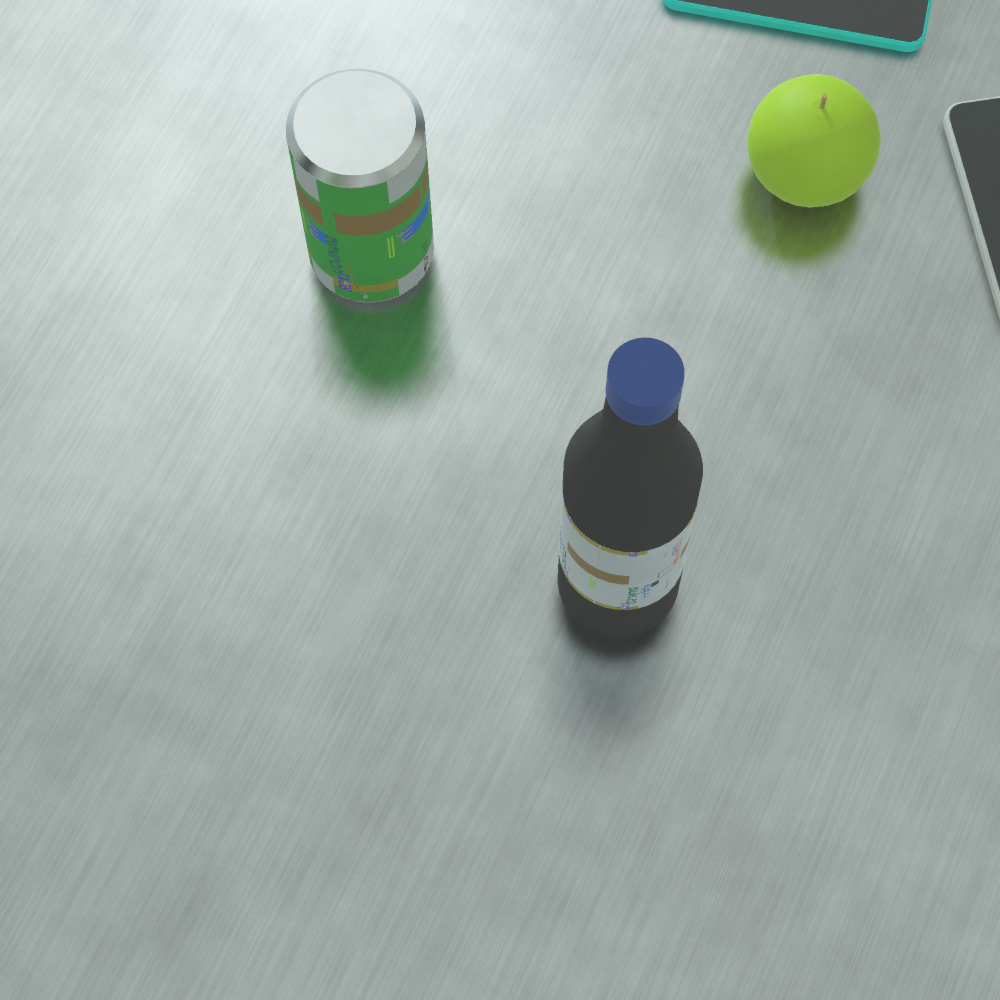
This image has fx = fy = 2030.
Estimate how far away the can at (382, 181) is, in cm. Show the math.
True size ≈ 6.4 cm
Edges: (298, 197), (428, 173)
Apparent size = √((428 - 298)² + (197 - 173)²) = 132 px
Distance from the camera = focal length · true size / apparent size = 2030 · 6.4 / 132 = 98.4 cm
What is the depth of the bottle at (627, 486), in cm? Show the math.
True size ≈ 5.8 cm
Edges: (562, 482), (699, 491)
Apparent size = √((699 - 562)² + (491 - 482)²) = 137 px
Distance from the camera = focal length · true size / apparent size = 2030 · 5.8 / 137 = 85.9 cm
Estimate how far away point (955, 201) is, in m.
1.080
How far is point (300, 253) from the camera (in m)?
1.071
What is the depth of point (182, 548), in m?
1.007
